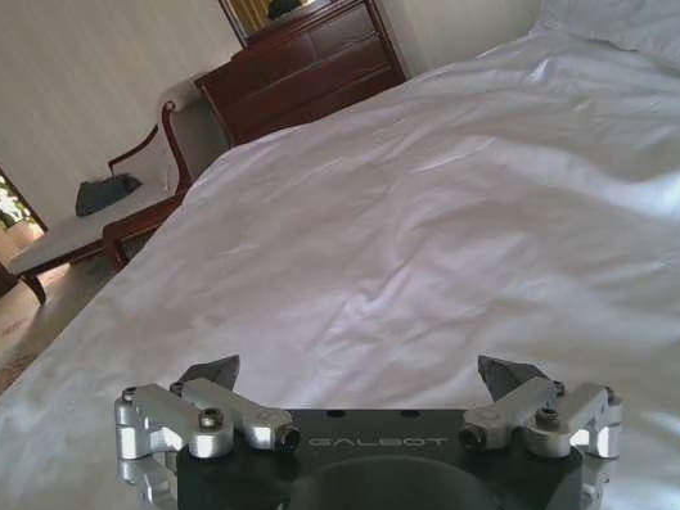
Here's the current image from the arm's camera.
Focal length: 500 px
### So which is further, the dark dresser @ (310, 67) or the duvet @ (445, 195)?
dark dresser

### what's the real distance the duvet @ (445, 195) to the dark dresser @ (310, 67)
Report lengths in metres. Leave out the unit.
2.47

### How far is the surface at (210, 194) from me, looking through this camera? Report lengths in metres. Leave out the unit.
1.30

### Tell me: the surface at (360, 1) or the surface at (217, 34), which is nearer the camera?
surface at (360, 1)

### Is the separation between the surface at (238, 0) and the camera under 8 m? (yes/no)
yes

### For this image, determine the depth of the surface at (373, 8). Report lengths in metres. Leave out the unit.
2.69

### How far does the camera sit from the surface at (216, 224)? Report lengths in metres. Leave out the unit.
1.01

